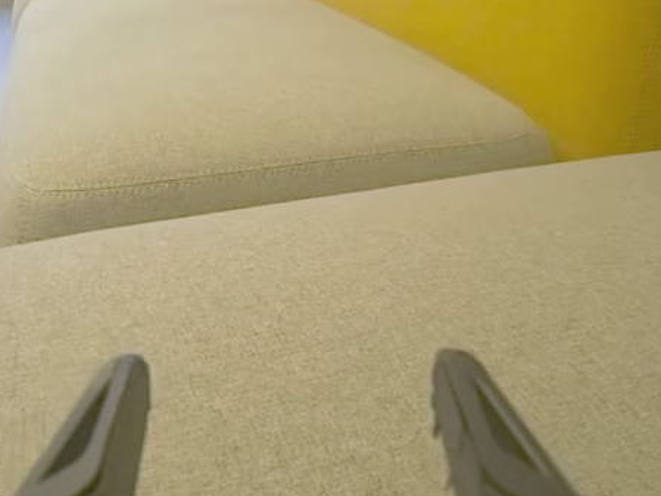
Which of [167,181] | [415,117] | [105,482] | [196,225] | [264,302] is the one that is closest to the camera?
[105,482]

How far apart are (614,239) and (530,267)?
62mm

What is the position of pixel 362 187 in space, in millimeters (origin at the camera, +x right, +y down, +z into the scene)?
(29, -55, 679)

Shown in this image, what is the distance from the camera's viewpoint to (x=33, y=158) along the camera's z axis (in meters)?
0.639

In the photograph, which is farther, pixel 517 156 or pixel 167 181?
pixel 517 156

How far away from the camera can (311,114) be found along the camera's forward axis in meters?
0.706

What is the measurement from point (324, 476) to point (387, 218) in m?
0.227

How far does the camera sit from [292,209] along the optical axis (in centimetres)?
47.3

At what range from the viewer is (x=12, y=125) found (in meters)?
0.734

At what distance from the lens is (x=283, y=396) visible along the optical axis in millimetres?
282

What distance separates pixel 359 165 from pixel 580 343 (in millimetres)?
380

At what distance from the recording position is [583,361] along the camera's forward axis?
30.4 centimetres

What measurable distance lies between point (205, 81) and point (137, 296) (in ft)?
1.469

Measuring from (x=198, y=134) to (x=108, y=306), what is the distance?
0.341m

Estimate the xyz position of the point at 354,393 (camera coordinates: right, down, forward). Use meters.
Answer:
(0.009, 0.058, 0.282)

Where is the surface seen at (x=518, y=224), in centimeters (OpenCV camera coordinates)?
(10.9, -1.3, 42.8)

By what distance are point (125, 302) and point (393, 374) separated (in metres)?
0.140

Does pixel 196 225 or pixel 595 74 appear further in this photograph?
pixel 595 74

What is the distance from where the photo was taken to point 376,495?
238 millimetres

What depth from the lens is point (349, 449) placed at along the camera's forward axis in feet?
0.840

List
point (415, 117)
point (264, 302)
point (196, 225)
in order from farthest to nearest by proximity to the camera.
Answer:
1. point (415, 117)
2. point (196, 225)
3. point (264, 302)

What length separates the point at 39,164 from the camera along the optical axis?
0.632m

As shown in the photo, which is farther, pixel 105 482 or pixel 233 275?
pixel 233 275
